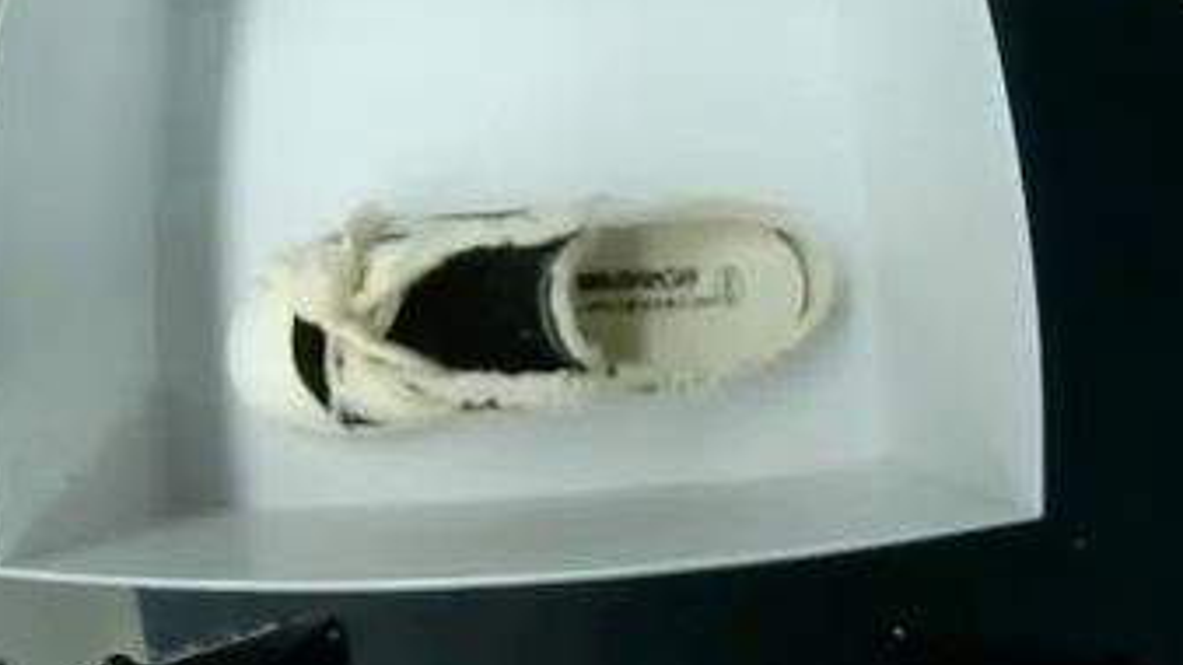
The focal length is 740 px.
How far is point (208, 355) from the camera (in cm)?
33.9
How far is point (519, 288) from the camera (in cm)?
27.1
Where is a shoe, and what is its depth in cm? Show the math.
Location: (393, 320)
Endpoints: (523, 211), (536, 407)
Size in the image = √((536 - 523)² + (407 - 211)²) = 196 px
Physical size ≈ 6.8 cm
Depth = focal length × physical size / size in the image = 740 × 6.8 / 196 = 25.7 cm
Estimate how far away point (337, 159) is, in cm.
33.9
